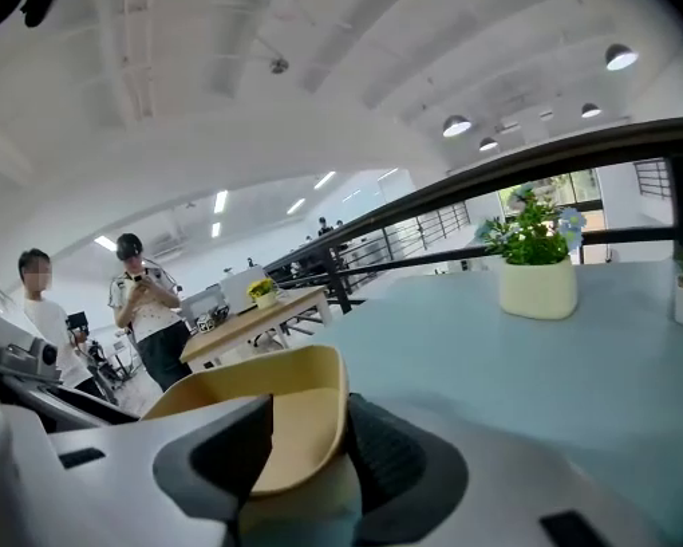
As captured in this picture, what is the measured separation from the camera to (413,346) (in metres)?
0.298

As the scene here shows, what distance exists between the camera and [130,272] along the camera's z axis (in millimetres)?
876

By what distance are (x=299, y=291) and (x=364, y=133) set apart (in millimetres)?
3803

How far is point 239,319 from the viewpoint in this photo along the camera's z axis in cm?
98.3

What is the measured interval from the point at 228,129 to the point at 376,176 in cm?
405.8

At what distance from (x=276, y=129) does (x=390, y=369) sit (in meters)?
3.293

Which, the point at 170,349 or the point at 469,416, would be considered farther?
the point at 170,349

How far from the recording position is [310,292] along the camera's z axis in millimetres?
1024

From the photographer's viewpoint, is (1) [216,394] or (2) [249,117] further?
(2) [249,117]

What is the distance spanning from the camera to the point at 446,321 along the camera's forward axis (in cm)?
33.3

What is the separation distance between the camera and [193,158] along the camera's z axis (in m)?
1.826

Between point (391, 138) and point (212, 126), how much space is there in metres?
3.585

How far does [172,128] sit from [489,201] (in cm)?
693.8

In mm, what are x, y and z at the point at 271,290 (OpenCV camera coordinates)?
(-390, 90, 1077)

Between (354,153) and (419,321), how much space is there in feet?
12.373

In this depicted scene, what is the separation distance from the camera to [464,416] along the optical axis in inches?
6.00

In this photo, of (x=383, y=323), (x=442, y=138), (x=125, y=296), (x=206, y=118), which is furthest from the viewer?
(x=442, y=138)

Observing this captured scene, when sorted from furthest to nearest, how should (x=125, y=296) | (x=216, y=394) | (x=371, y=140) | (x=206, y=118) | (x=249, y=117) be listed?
(x=371, y=140)
(x=249, y=117)
(x=206, y=118)
(x=125, y=296)
(x=216, y=394)

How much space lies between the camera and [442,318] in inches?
13.69

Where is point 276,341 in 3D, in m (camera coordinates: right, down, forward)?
(-0.884, 0.929, 2.580)

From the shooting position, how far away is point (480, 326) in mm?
280

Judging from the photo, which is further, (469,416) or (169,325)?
(169,325)

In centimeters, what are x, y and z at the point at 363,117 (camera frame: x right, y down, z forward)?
(52.1, -313.7, 362.9)
